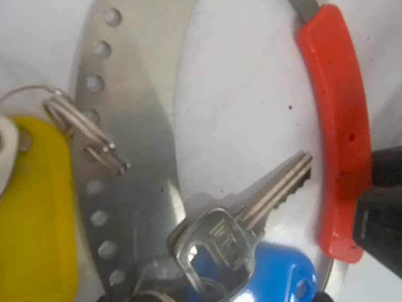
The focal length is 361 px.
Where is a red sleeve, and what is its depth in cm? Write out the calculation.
Location: (335, 109)
Opposite edges: (325, 5), (352, 263)
Span in the image = sqrt((352 - 325)**2 + (263 - 5)**2) = 259 px
Actual span ~ 8.1 cm
Distance = focal length * actual span / span in the image = 361 * 8.1 / 259 = 11.3 cm
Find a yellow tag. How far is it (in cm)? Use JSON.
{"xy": [25, 232], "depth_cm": 8.6}
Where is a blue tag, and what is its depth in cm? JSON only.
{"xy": [258, 287], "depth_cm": 10.8}
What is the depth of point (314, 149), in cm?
12.1
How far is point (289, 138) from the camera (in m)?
0.116
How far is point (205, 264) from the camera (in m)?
0.104
